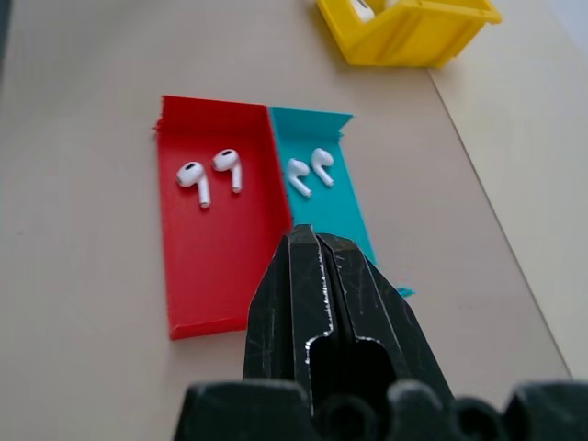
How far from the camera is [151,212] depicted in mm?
227

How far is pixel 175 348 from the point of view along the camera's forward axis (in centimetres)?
19.6

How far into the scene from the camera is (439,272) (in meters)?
0.284

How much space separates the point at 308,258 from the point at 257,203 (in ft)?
0.607

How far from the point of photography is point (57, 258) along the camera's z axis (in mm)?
197

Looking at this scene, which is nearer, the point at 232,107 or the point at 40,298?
the point at 40,298

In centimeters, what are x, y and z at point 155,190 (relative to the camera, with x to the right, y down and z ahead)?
(-8.7, -1.9, 23.5)

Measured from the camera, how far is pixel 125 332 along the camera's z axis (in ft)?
0.627

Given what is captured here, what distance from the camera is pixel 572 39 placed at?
61.8 cm

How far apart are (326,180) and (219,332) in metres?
0.141

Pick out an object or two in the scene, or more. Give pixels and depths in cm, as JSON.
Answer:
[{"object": "red-and-blue tray", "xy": [216, 266], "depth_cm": 22.2}]

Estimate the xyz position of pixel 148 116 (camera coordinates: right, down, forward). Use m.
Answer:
(-0.102, -0.074, 0.259)

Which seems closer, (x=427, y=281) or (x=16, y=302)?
(x=16, y=302)

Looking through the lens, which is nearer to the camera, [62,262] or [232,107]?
[62,262]

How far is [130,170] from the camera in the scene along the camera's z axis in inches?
9.28

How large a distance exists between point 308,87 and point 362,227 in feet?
0.463

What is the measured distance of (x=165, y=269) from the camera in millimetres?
213

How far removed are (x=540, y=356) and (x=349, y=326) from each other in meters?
0.299
